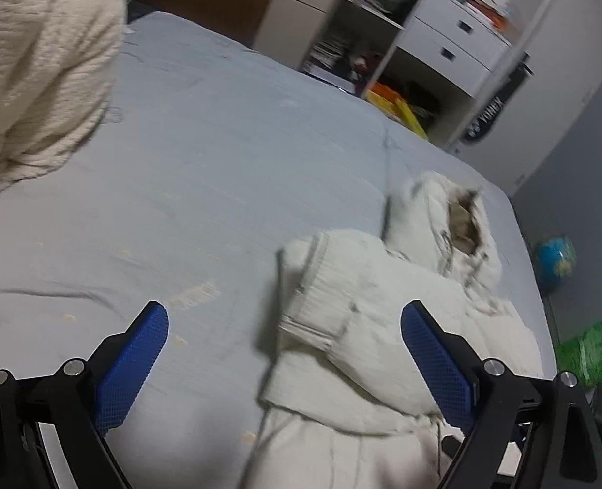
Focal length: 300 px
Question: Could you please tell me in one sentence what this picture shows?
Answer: A two-fingered gripper with blue pads is held over a pale, flat surface where a white garment lies folded, with a cream fleecy fabric to the left and white shelving and drawers in the background.

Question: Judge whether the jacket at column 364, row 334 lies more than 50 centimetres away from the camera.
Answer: no

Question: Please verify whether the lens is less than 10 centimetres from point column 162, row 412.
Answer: no

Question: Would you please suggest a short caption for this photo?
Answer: Gripper above a folded white garment

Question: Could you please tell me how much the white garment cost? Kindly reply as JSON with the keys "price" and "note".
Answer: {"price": null, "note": "The photo doesn't show what the garment cost, so I can't tell."}

